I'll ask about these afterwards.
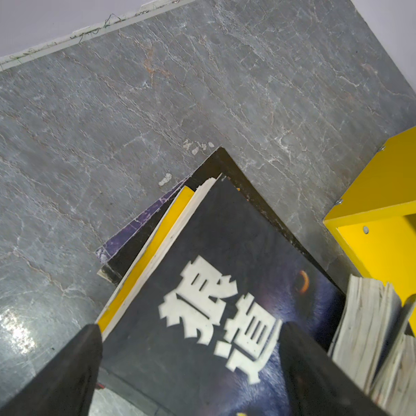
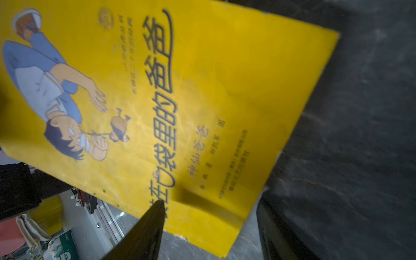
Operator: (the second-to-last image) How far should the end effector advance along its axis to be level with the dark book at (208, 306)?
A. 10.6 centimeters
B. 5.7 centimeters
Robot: B
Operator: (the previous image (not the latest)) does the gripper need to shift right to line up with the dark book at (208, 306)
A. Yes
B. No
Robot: A
